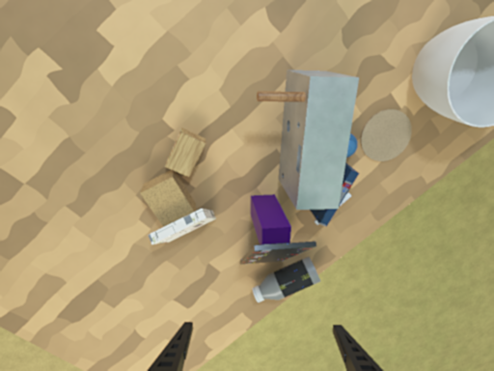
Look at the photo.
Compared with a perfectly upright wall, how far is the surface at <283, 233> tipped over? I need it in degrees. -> 90 degrees
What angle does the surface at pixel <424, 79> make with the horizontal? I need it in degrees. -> 82 degrees
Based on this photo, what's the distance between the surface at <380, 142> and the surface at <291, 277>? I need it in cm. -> 29 cm
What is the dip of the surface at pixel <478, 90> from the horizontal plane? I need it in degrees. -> 74 degrees
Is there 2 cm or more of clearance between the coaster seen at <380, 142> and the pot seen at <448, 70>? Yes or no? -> yes
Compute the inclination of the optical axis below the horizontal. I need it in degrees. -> 66 degrees
